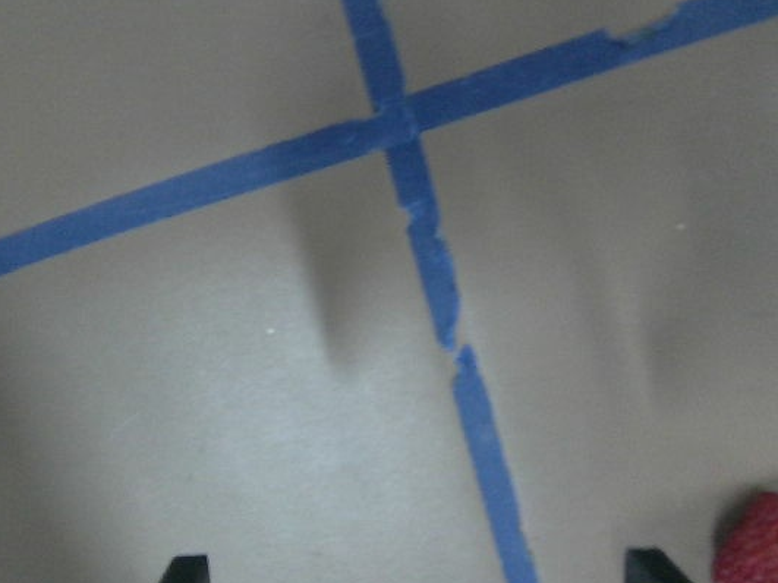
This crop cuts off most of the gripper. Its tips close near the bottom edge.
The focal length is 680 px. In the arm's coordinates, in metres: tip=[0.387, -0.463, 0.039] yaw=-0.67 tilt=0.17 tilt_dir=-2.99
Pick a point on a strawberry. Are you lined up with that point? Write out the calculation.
Strawberry: at (771, 563)
Spot straight below the gripper: (420, 482)
Gap right in the image ≈ 0.091 m
Gap up in the image ≈ -0.010 m
Image right, in the arm's axes = (cos(yaw), sin(yaw)) = (cos(-0.67), sin(-0.67)) = (0.784, -0.621)
Image up, in the arm's axes = (-sin(yaw), cos(yaw)) = (0.621, 0.784)
Move = gap right · image right + gap up · image up = 0.091 · (0.784, -0.621) + (-0.010) · (0.621, 0.784) = (0.065, -0.064) m
Target = tip + move = (0.387, -0.463) + (0.065, -0.064) = (0.452, -0.527) m
Length of the move = √(0.065² + (-0.064)²) = 0.091 m
Lined up (within 0.02 m)? 0.091 ≥ 0.02, so no
